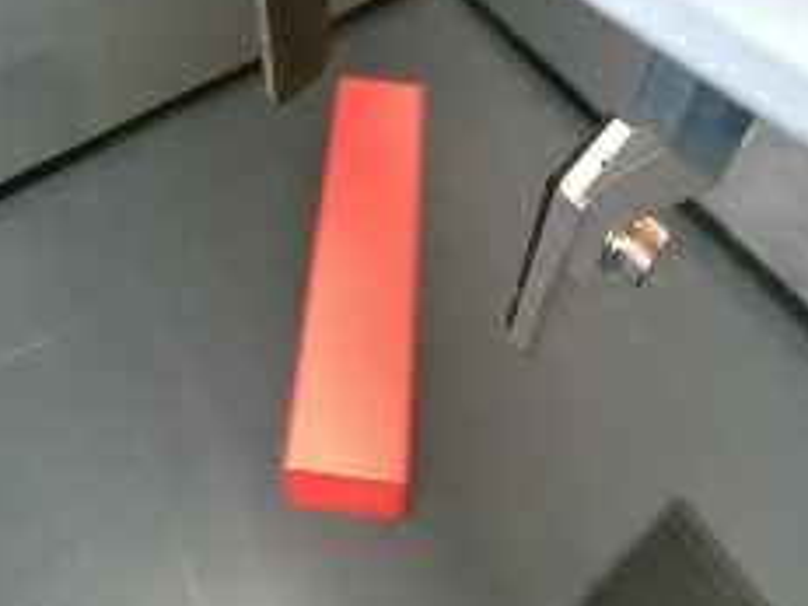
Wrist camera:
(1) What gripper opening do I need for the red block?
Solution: 0.039 metres.
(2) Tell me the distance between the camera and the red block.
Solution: 0.177 metres.
